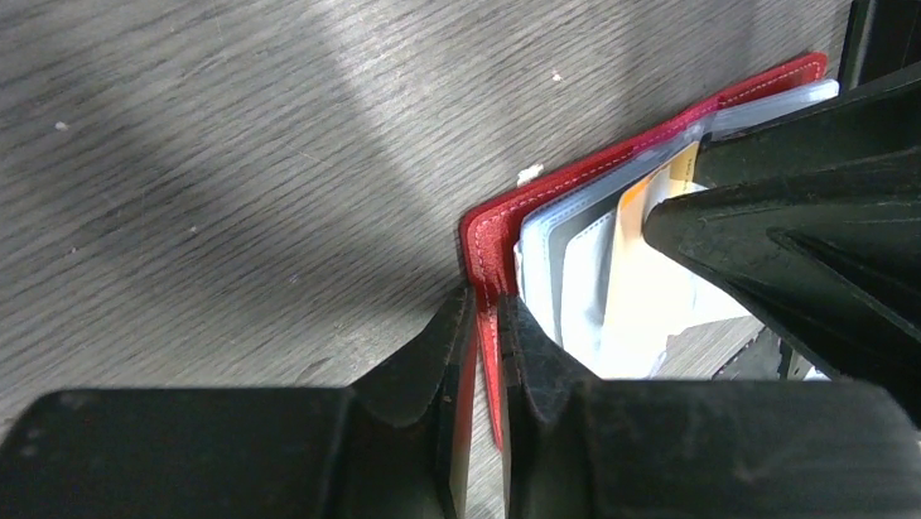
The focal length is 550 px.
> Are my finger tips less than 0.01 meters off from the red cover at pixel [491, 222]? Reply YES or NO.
NO
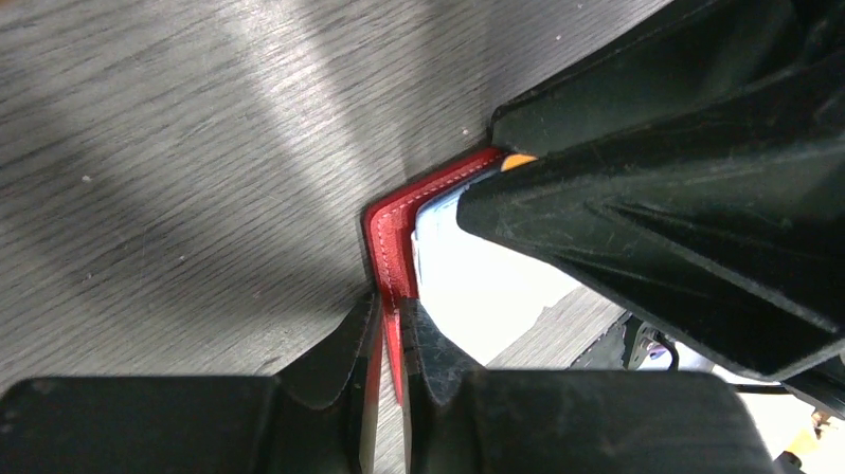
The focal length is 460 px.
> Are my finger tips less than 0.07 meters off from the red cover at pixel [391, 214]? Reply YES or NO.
YES
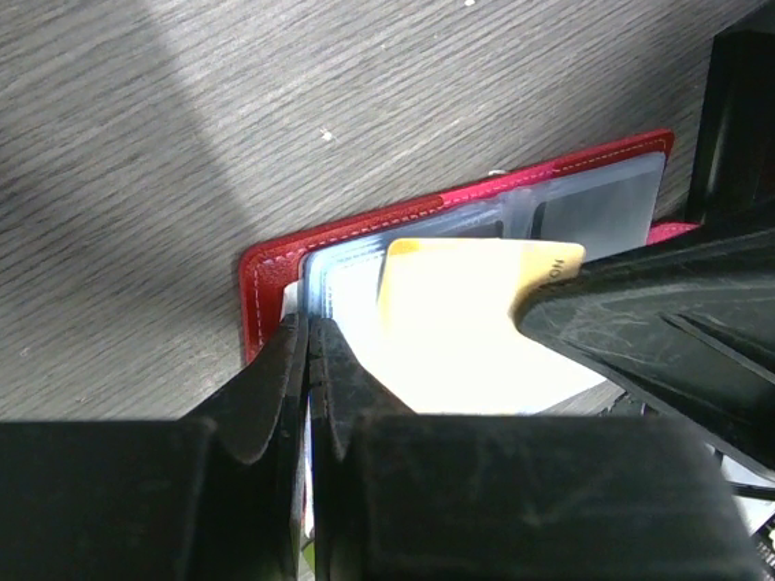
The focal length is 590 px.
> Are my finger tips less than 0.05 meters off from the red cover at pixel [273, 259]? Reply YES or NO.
YES
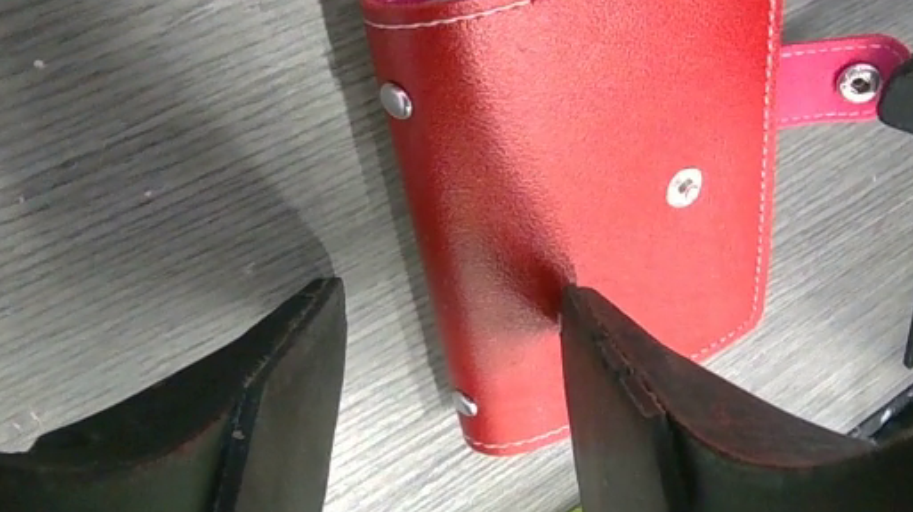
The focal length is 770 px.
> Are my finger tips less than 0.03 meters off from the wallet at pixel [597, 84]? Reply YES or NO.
NO
